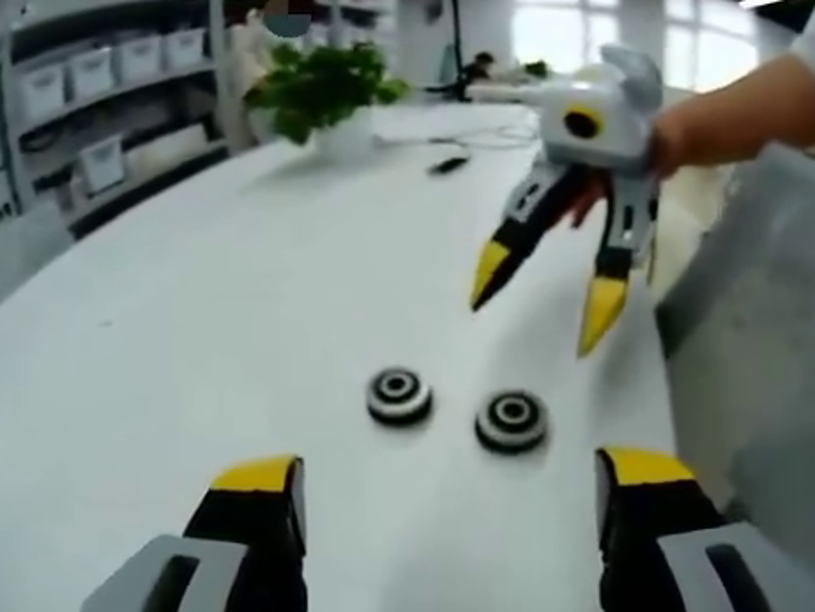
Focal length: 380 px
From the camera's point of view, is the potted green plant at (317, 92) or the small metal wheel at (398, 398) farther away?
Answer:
potted green plant
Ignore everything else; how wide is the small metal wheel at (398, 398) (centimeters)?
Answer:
4.2
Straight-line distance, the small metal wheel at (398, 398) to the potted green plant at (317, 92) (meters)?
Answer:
0.716
